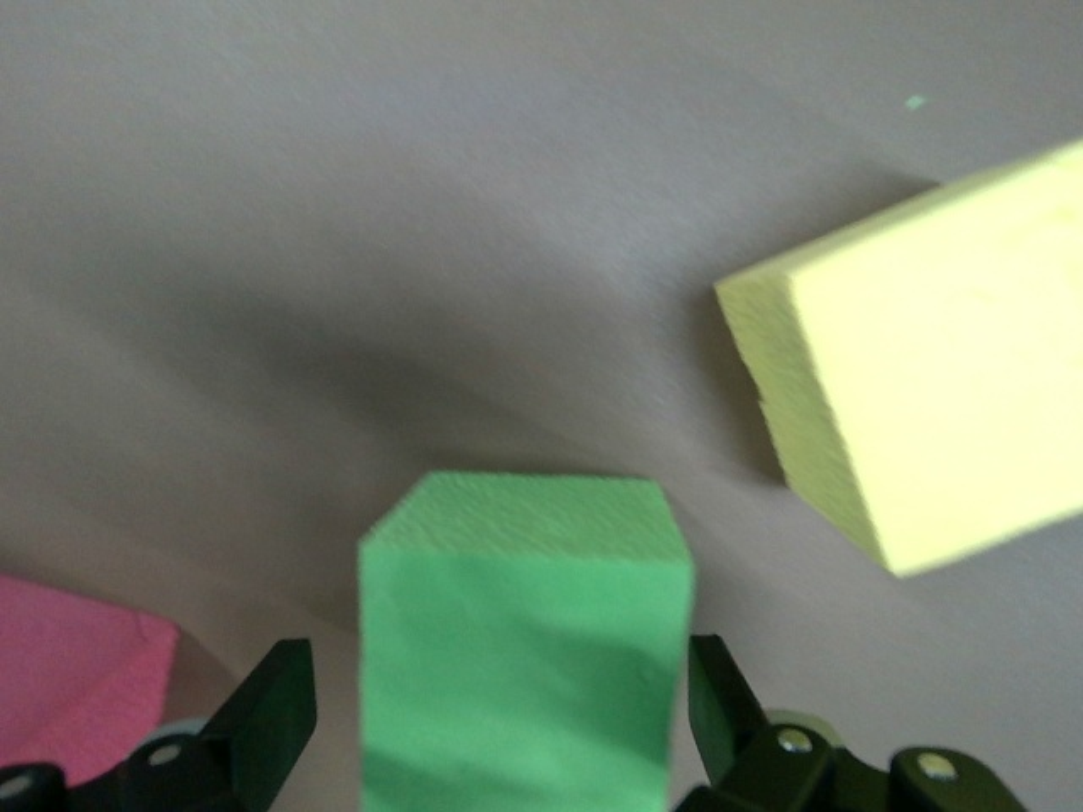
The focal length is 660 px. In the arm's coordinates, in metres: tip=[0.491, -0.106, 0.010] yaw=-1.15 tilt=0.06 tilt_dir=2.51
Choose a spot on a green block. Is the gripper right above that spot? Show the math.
Green block: pixel (525, 660)
Where the gripper would land: (502, 647)
Error right in the image ≈ 0.011 m
Error up in the image ≈ 0.024 m
Image right, in the arm's axes = (cos(yaw), sin(yaw)) = (cos(-1.15), sin(-1.15)) = (0.408, -0.913)
Image up, in the arm's axes = (-sin(yaw), cos(yaw)) = (0.913, 0.408)
Move = error right × image right + error up × image up = 0.011 × (0.408, -0.913) + 0.024 × (0.913, 0.408) = (0.026, 0.000) m
Goal = tip + move = (0.491, -0.106) + (0.026, 0.000) = (0.517, -0.106) m
Distance to move = √(0.026² + 0.000²) = 0.026 m
Lined up (within 0.02 m)? 0.026 ≥ 0.02, so no
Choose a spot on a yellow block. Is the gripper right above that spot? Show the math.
Yellow block: pixel (923, 381)
Where the gripper would land: (502, 647)
Error right in the image ≈ 0.076 m
Error up in the image ≈ 0.071 m
Image right, in the arm's axes = (cos(yaw), sin(yaw)) = (cos(-1.15), sin(-1.15)) = (0.408, -0.913)
Image up, in the arm's axes = (-sin(yaw), cos(yaw)) = (0.913, 0.408)
Move = error right × image right + error up × image up = 0.076 × (0.408, -0.913) + 0.071 × (0.913, 0.408) = (0.096, -0.040) m
Goal = tip + move = (0.491, -0.106) + (0.096, -0.040) = (0.587, -0.146) m
Distance to move = √(0.096² + (-0.040)²) = 0.104 m
Lined up (within 0.02 m)? 0.104 ≥ 0.02, so no
